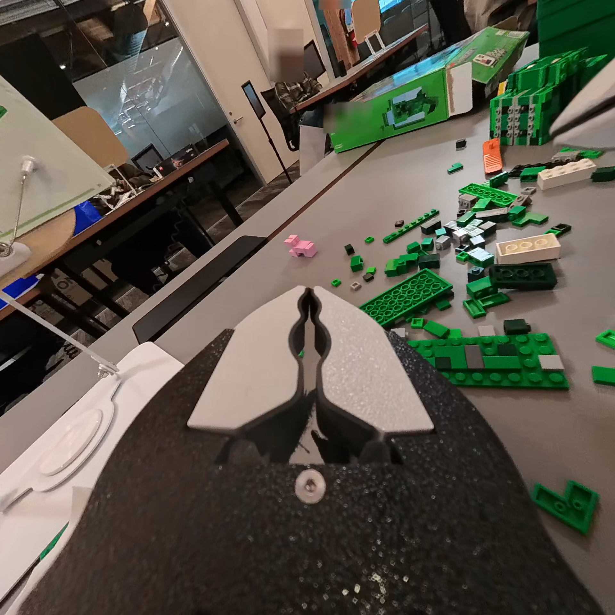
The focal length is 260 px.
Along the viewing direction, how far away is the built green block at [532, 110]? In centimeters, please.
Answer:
26.6 centimeters.
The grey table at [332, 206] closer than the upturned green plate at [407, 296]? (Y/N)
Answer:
N.
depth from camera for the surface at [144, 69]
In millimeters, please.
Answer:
2908 millimeters.
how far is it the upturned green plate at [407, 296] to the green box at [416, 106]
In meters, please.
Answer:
0.458 meters.
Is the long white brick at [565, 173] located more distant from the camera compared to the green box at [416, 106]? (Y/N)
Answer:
N.
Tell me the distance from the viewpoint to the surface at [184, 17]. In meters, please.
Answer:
3.002 meters.
